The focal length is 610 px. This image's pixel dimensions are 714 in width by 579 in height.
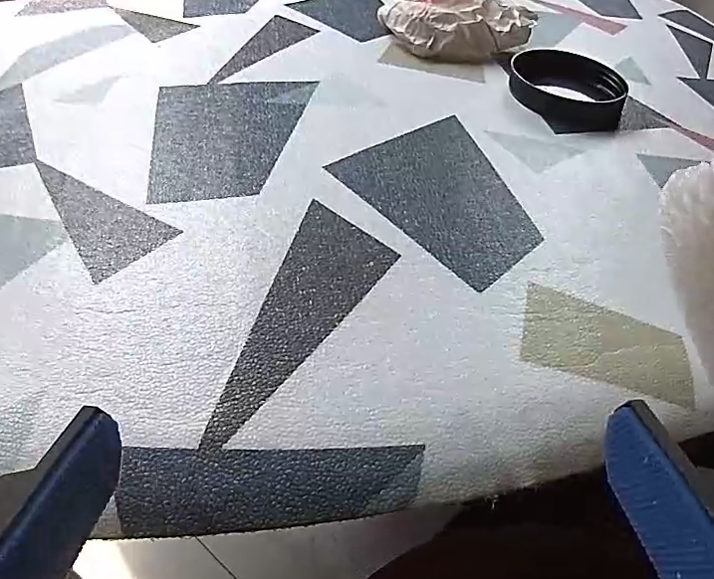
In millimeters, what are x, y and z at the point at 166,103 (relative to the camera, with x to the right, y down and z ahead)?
(-135, -129, 404)

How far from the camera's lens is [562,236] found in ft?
1.049

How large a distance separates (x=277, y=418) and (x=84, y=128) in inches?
10.40

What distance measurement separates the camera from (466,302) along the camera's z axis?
11.10 inches

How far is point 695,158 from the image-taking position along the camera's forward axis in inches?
15.22

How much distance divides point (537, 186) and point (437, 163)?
0.062 metres

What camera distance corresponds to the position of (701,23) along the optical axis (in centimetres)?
63.4

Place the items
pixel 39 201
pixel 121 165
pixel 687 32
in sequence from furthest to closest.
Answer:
pixel 687 32 → pixel 121 165 → pixel 39 201

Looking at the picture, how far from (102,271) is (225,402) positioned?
0.336ft

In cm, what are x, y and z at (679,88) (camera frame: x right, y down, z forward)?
(29.1, -17.5, 47.4)

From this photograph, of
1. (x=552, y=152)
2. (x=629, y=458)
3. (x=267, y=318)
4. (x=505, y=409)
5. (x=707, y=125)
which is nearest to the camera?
(x=629, y=458)

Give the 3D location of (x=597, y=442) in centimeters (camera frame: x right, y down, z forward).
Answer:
(10.0, 6.5, 23.7)

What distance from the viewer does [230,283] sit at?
0.284 metres

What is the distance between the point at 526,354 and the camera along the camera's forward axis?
26.1 cm

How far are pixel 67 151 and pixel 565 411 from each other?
326 millimetres

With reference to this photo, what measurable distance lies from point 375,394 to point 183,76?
0.312 meters

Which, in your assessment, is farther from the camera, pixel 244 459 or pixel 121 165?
pixel 121 165

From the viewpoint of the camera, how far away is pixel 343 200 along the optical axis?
13.13 inches

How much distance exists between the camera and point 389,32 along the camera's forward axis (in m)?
0.515

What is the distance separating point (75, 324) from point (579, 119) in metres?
0.351

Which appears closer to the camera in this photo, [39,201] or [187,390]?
[187,390]

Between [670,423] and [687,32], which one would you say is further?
[687,32]

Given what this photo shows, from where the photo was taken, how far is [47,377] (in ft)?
0.778
